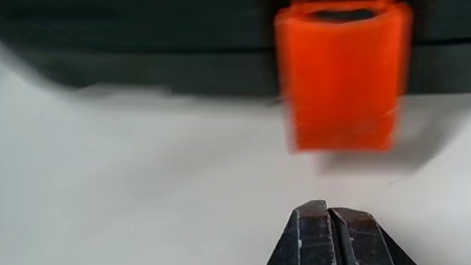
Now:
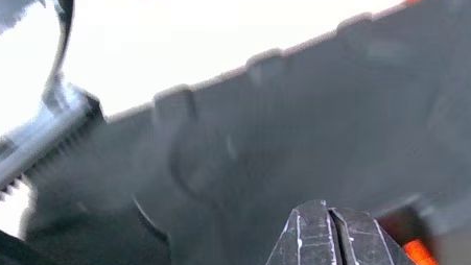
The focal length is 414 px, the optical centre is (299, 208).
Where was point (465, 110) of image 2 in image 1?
out of view
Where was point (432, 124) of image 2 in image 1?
out of view
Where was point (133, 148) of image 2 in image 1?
out of view
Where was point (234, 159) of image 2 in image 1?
out of view
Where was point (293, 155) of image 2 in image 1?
out of view
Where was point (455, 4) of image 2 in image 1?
out of view
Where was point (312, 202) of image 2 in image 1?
moved
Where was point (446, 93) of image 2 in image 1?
out of view
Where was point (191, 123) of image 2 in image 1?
out of view
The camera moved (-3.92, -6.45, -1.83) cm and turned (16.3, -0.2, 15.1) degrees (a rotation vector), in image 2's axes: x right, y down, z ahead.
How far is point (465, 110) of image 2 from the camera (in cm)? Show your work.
Same point in image 1: out of view, so can't triangulate
Depth: about 16.3 cm
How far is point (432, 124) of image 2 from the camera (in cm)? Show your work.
Same point in image 1: out of view, so can't triangulate
Depth: about 16.4 cm
